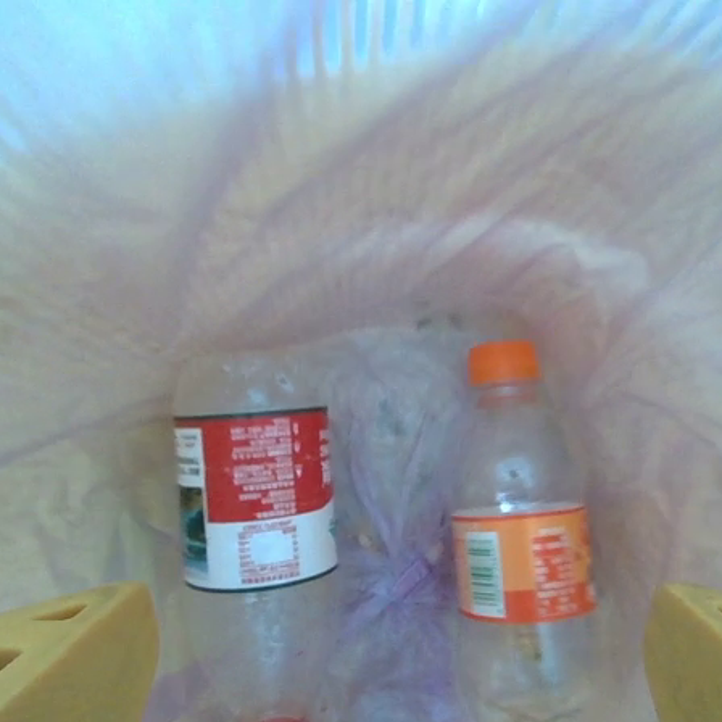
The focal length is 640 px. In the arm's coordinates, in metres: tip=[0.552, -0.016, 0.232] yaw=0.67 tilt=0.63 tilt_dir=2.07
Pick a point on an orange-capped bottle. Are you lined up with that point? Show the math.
Orange-capped bottle: at (521, 556)
Going straight down, the gripper lands at: (349, 523)
Offset right in the image ≈ 0.065 m
Offset up in the image ≈ -0.010 m
Image right, in the arm's axes = (cos(yaw), sin(yaw)) = (cos(0.67), sin(0.67)) = (0.784, 0.621)
Image up, in the arm's axes = (-sin(yaw), cos(yaw)) = (-0.621, 0.784)
Move = offset right × image right + offset up × image up = 0.065 × (0.784, 0.621) + (-0.010) × (-0.621, 0.784) = (0.057, 0.033) m
Goal = tip + move = (0.552, -0.016) + (0.057, 0.033) = (0.609, 0.017) m
Distance to move = √(0.057² + 0.033²) = 0.066 m
Lined up (within 0.02 m)? 0.066 ≥ 0.02, so no
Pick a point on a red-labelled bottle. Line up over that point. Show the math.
Red-labelled bottle: at (255, 500)
Going straight down, the gripper lands at: (349, 523)
Offset right in the image ≈ -0.036 m
Offset up in the image ≈ 0.012 m
Image right, in the arm's axes = (cos(yaw), sin(yaw)) = (cos(0.67), sin(0.67)) = (0.784, 0.621)
Image up, in the arm's axes = (-sin(yaw), cos(yaw)) = (-0.621, 0.784)
Move = offset right × image right + offset up × image up = -0.036 × (0.784, 0.621) + 0.012 × (-0.621, 0.784) = (-0.036, -0.013) m
Goal = tip + move = (0.552, -0.016) + (-0.036, -0.013) = (0.516, -0.029) m
Distance to move = √((-0.036)² + (-0.013)²) = 0.038 m
Lined up before the move (within 0.02 m)? 0.038 ≥ 0.02, so no
